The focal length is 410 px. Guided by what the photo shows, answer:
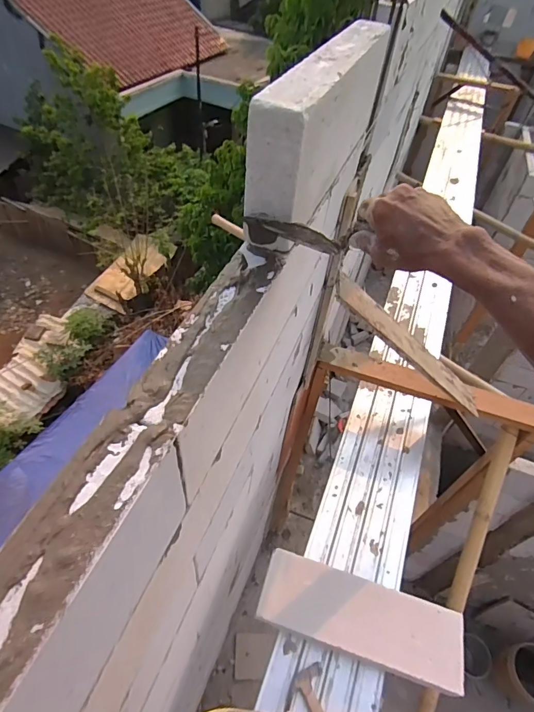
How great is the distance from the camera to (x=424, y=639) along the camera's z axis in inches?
45.48

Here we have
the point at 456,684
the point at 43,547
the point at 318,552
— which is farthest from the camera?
the point at 318,552

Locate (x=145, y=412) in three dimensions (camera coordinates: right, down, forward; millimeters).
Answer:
(-125, 58, 421)

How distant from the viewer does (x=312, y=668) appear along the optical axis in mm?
1125

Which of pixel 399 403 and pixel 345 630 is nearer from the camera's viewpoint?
pixel 345 630

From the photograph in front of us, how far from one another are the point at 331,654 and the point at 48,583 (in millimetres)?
1132

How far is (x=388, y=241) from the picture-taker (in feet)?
1.436

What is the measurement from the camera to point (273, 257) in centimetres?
61.7

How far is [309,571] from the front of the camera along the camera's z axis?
123.2 cm

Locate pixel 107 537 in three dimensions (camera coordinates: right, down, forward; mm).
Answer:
(-132, 151, 341)

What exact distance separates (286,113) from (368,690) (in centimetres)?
137.6

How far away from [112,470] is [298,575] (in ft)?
3.395

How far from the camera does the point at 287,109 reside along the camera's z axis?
486 millimetres

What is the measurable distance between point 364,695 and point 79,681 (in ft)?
3.420

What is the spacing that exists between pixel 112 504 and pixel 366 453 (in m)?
1.384

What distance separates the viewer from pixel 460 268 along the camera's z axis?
0.393 meters

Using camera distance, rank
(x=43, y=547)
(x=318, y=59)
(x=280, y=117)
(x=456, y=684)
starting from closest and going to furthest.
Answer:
1. (x=43, y=547)
2. (x=280, y=117)
3. (x=318, y=59)
4. (x=456, y=684)

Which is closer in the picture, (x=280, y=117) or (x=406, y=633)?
(x=280, y=117)

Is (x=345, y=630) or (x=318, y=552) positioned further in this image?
(x=318, y=552)

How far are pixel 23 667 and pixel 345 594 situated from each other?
1.130 meters

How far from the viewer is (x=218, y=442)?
0.598 metres

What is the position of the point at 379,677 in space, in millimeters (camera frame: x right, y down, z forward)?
(310, 885, 1129)

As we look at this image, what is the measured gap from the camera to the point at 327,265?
116.4 cm
